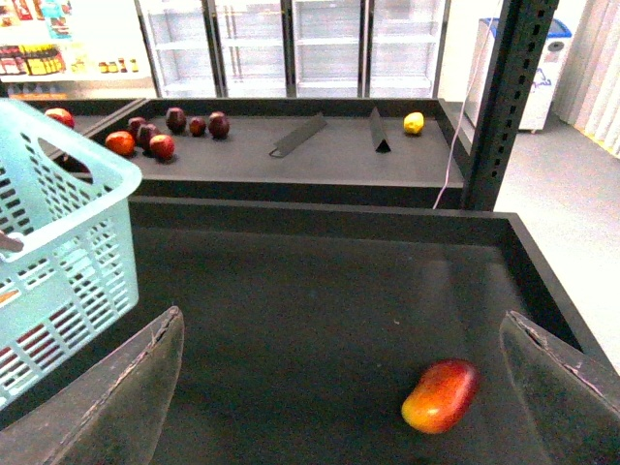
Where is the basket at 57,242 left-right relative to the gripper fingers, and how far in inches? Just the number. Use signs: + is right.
-8.8
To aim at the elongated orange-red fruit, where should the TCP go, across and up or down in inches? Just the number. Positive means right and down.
(5.7, 12.6)
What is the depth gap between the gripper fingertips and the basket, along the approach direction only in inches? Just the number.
7.9
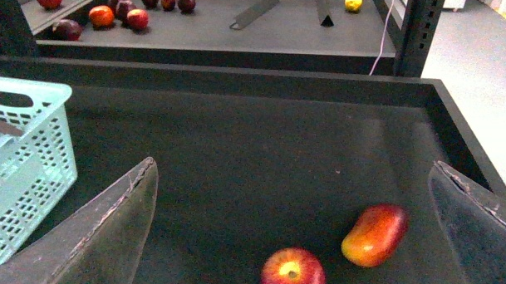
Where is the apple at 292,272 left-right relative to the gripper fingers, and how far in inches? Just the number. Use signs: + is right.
0.9
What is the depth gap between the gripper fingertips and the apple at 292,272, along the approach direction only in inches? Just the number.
6.6
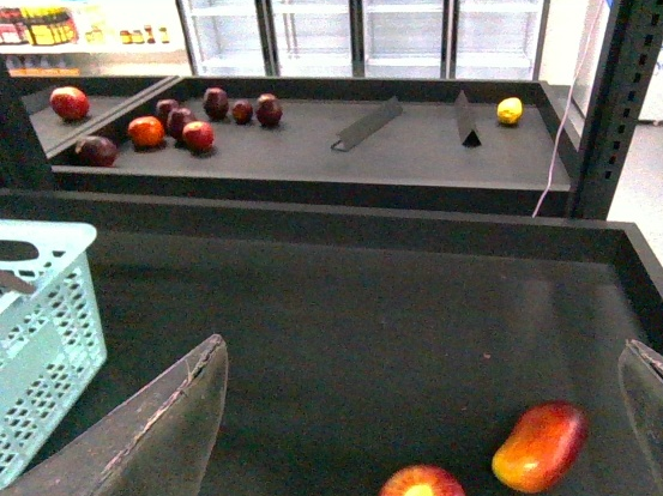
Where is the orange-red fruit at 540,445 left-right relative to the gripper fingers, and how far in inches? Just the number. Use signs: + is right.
5.6
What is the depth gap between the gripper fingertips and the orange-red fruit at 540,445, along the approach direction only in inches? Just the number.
8.9
